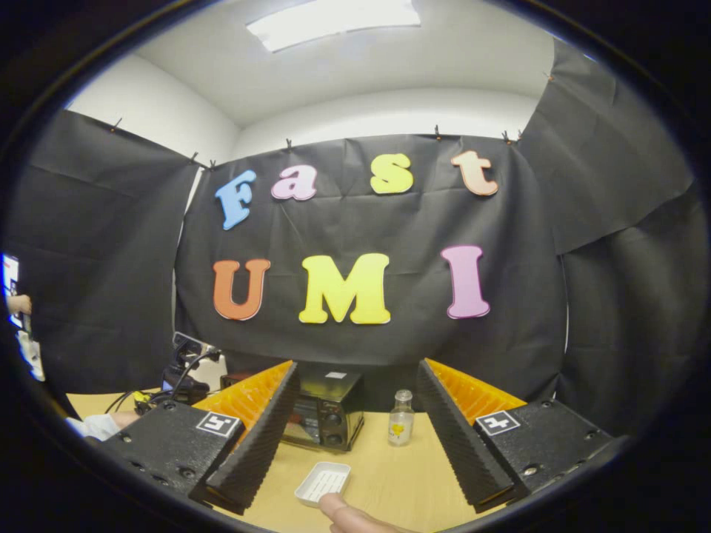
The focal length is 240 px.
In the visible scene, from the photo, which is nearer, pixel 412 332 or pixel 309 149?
pixel 412 332

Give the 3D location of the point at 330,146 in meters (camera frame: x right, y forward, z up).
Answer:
(-0.130, 1.114, 0.719)

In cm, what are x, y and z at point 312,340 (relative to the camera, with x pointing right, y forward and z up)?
(-16.7, 86.6, -32.4)

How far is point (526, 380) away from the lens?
638 mm

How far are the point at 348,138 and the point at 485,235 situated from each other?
3.002 feet

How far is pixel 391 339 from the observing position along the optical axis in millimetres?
825

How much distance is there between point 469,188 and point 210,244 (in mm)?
1293

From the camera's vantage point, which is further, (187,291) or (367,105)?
(367,105)

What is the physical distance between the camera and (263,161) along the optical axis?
3.823ft

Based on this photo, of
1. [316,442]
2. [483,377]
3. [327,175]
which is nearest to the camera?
[316,442]

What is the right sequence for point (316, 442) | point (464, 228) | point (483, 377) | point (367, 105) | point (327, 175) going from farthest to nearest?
point (367, 105) → point (327, 175) → point (464, 228) → point (483, 377) → point (316, 442)

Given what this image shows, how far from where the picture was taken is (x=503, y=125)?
1121 millimetres

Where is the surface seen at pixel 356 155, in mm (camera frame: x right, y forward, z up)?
(6, 1090, 636)

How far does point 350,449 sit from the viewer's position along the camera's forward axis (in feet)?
1.396

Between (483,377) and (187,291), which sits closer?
(483,377)

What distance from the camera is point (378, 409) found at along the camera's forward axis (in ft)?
2.446

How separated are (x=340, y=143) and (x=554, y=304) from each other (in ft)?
4.327

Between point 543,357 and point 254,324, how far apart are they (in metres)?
1.190

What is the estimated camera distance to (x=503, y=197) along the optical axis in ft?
2.835

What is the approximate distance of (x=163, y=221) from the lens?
937 millimetres

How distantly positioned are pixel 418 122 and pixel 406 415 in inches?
69.50

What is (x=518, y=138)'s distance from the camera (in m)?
0.892

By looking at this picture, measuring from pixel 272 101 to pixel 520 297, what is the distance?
8.216ft
